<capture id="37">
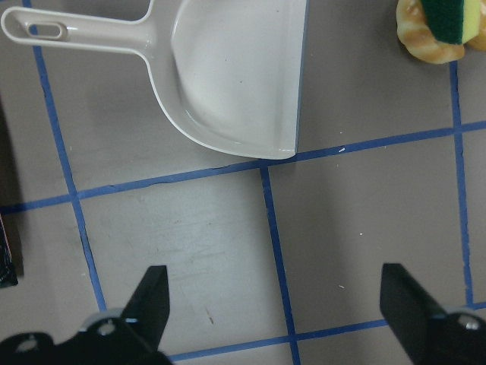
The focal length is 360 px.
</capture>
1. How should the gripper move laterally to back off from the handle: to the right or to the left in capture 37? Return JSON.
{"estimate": "right"}
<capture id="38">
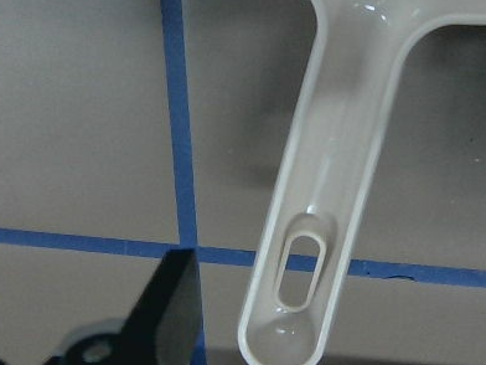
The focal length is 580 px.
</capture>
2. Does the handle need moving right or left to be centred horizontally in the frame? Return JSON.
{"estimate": "left"}
